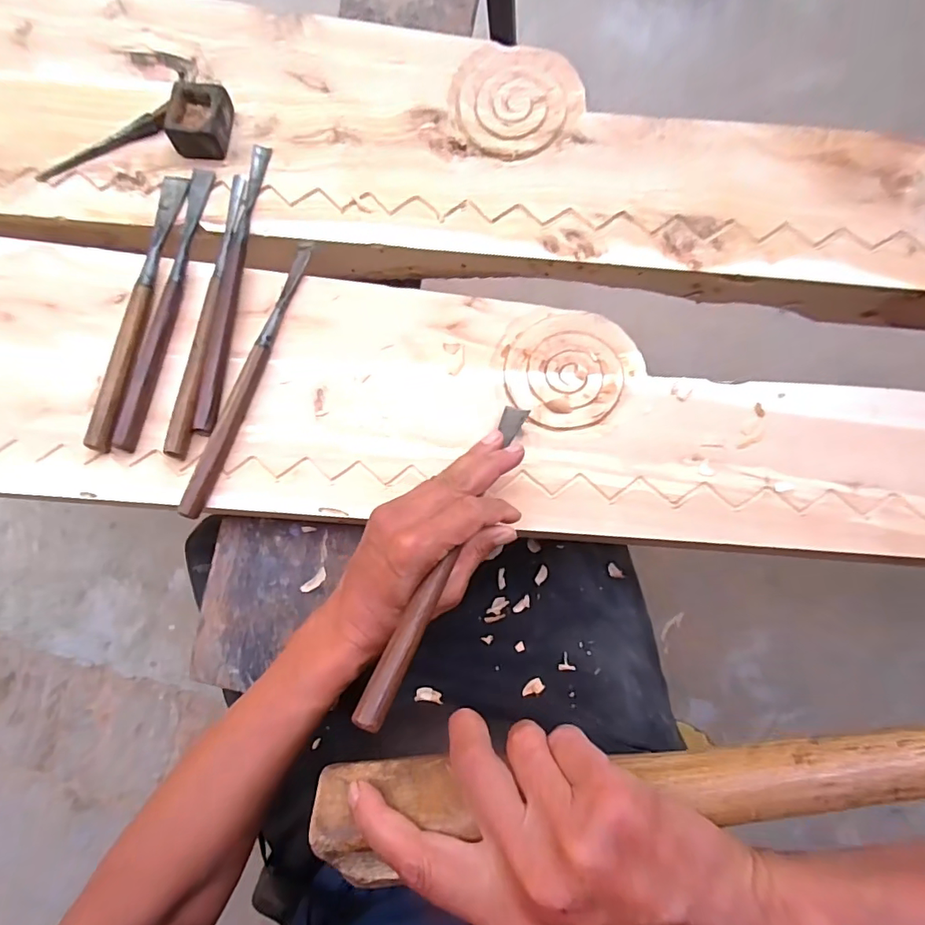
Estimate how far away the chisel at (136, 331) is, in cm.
43.8
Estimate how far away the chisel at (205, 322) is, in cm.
43.3
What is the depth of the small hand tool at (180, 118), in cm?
44.8
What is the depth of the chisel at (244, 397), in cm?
42.6
